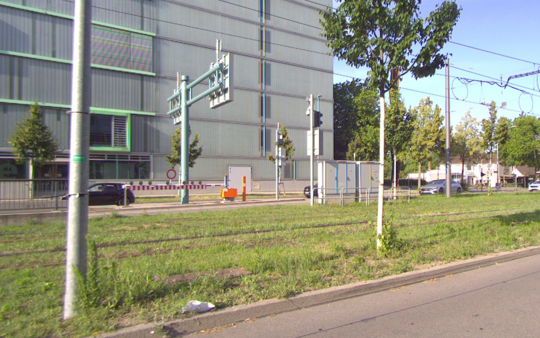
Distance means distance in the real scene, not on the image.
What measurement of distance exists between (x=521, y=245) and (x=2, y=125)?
34.9 meters

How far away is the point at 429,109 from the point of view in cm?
4469

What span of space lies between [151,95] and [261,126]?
11.8m

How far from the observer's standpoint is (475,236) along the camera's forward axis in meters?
7.81

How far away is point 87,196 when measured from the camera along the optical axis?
22528 mm

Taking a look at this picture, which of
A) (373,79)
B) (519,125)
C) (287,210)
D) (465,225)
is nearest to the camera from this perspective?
(373,79)

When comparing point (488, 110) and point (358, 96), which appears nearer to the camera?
point (488, 110)

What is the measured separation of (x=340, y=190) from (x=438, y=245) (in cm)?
1170

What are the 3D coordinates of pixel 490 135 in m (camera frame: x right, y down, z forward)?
(16.25, -2.38, 26.02)

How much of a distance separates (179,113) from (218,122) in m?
16.2

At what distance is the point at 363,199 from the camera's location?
66.5 ft

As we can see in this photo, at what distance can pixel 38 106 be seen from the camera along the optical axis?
2696 cm

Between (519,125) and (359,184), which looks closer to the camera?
(359,184)

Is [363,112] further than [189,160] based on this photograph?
Yes

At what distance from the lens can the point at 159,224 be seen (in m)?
11.1

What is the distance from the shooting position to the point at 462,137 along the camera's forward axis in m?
49.6

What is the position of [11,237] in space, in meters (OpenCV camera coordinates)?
(-5.89, 1.50, 8.96)

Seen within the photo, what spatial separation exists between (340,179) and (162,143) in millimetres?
22057

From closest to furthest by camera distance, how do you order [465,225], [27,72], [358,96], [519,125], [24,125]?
[465,225], [24,125], [27,72], [358,96], [519,125]

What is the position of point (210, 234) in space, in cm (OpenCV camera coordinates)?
(-140, 150, 893)

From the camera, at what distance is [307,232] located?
361 inches

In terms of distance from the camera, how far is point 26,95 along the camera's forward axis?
31.1 metres

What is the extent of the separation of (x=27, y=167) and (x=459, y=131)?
50.9 m
